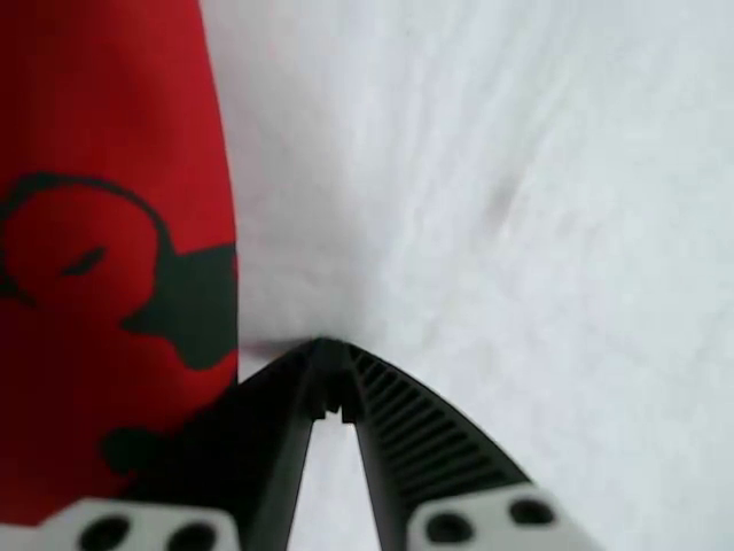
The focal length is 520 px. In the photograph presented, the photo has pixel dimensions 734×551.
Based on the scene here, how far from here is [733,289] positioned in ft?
0.520

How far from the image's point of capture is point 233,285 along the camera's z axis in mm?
113

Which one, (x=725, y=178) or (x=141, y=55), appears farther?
(x=725, y=178)

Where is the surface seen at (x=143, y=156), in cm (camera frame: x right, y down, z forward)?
(-4.0, -2.1, 9.9)

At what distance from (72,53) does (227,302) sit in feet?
0.178

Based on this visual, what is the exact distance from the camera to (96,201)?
3.82 inches

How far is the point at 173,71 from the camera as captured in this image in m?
0.099

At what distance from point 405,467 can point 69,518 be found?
49 millimetres

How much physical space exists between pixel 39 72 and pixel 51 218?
2.6 centimetres

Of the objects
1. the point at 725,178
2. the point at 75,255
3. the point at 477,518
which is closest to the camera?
the point at 477,518

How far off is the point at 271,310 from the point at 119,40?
75mm

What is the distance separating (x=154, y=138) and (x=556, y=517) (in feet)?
0.303

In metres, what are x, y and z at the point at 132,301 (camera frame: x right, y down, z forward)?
(-0.044, 0.006, 0.102)

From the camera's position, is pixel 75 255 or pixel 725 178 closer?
pixel 75 255

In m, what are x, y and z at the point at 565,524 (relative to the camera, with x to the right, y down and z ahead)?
(0.029, 0.035, 0.072)

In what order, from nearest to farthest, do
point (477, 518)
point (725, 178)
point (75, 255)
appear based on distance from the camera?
point (477, 518) → point (75, 255) → point (725, 178)

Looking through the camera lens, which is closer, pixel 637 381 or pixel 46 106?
pixel 46 106

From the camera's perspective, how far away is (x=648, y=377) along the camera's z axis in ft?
0.557

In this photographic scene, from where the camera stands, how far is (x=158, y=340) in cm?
10.5

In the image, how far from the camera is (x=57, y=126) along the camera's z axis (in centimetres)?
9.4

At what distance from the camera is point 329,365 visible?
0.405 ft

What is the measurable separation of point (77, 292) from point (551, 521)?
0.091m

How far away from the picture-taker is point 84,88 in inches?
3.69
